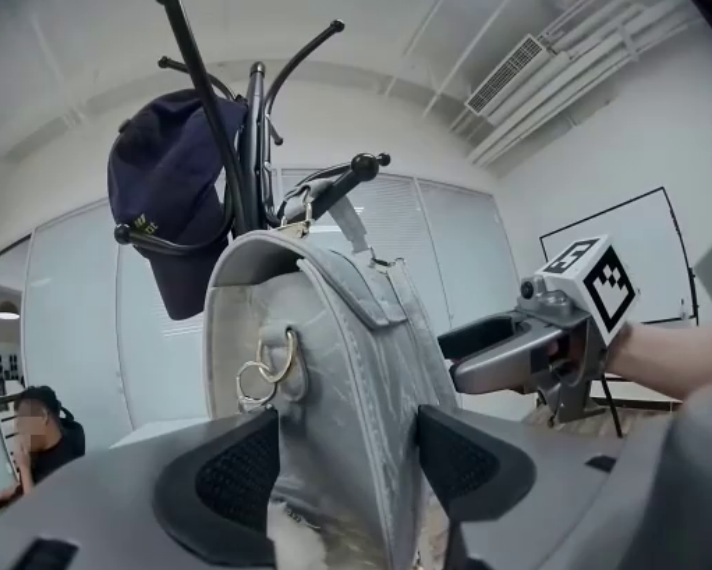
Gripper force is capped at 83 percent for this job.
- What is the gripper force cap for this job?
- 83 percent
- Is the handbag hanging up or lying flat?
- Hanging up
- what depth is point (443,233) at
Report lengths in metres.
- Around 1.62 metres.
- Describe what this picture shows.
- A gripper's jaws are around a grey handbag on a black coat rack that also holds a dark cap, with a second gripper carrying a marker cube on the right and a person seated in the background.
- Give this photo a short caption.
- Gripping a bag at the coat rack
